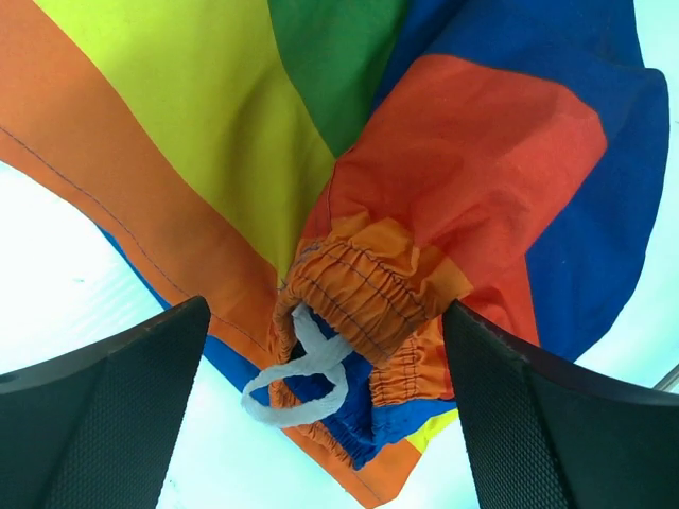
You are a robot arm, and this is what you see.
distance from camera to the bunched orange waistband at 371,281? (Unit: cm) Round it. Maybe 13 cm.
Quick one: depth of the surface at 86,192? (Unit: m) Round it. It's roughly 0.18 m from the lens.
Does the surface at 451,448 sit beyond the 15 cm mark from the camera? Yep.
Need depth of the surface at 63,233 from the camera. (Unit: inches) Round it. About 7 in from the camera.
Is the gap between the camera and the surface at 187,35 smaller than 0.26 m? Yep.
